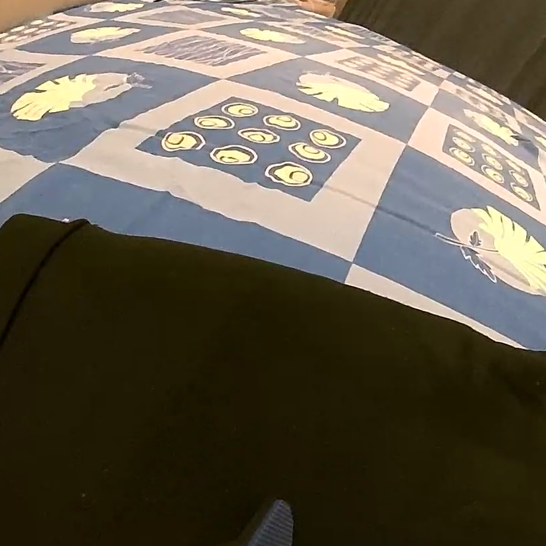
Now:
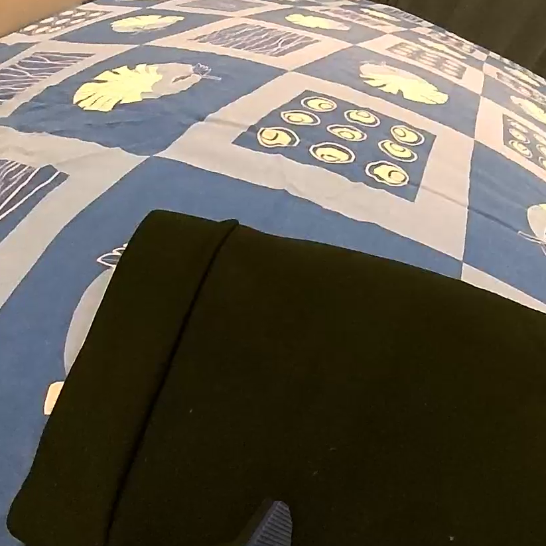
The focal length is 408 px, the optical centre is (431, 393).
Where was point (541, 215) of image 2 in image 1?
[469, 219]
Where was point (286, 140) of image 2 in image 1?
[190, 143]
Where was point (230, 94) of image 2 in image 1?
[153, 101]
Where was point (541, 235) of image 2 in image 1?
[464, 238]
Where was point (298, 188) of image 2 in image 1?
[184, 190]
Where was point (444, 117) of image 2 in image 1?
[378, 123]
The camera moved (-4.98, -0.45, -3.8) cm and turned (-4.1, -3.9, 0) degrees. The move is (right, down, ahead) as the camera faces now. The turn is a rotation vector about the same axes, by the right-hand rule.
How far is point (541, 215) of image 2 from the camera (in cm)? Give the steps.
Match in image 1: (469, 219)
Lens distortion: too large to triangulate
Depth by eye ≈ 35.4 cm
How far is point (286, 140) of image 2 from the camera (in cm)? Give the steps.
Match in image 1: (190, 143)
Lens distortion: too large to triangulate
Depth by eye ≈ 25.0 cm
